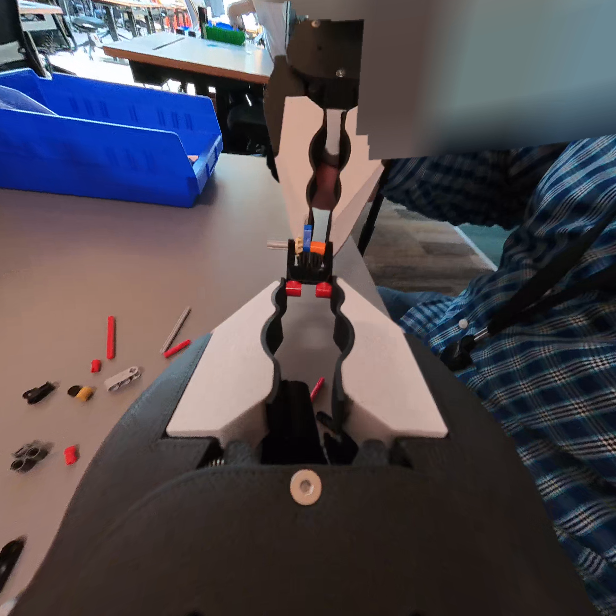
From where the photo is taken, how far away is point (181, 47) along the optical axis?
1.428m

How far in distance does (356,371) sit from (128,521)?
2.35 inches

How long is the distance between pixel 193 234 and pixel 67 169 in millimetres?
181

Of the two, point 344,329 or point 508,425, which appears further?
point 508,425

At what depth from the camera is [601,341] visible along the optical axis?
0.168 m

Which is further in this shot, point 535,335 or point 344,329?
point 535,335

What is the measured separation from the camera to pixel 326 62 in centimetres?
15.6

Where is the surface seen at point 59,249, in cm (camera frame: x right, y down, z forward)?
(-28.4, -6.7, 29.6)

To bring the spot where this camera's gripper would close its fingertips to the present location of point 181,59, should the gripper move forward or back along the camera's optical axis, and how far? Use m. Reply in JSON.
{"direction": "forward", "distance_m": 1.014}

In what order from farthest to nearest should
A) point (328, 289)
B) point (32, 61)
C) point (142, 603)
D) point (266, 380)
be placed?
point (32, 61) > point (328, 289) > point (266, 380) > point (142, 603)

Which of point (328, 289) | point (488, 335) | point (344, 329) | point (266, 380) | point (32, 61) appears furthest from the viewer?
point (32, 61)

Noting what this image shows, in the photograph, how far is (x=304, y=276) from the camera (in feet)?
0.443

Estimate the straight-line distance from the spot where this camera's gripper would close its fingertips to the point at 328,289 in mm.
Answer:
22

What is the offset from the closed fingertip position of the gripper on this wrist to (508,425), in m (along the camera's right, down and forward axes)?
(0.165, 0.112, 0.061)

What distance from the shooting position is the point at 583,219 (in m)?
0.206

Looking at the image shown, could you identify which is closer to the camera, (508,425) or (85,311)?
(508,425)

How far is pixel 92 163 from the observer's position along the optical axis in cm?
33.5

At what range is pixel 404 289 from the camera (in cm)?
153.3

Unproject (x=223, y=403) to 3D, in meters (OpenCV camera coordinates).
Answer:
(-0.023, 0.026, 0.069)

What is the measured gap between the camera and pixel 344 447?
19.7 cm

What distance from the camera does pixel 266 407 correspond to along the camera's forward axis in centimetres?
6.9

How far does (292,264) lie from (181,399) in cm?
8.6

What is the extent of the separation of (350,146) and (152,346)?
224 mm

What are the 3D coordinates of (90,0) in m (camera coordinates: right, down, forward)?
(-3.105, -4.388, 3.692)

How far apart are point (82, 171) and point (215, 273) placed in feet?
0.775

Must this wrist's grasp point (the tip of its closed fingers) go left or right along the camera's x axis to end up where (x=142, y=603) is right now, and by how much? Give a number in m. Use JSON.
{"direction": "left", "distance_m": 0.024}

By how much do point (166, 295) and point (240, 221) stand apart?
0.173 meters
